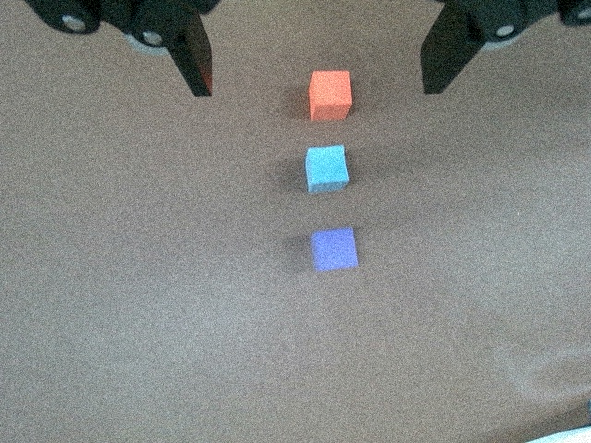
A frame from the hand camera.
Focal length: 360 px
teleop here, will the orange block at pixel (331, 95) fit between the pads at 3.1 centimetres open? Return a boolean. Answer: False
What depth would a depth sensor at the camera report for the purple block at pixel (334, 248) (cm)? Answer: Approx. 54.5 centimetres
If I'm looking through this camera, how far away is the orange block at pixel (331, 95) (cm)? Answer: Approx. 58.9 centimetres
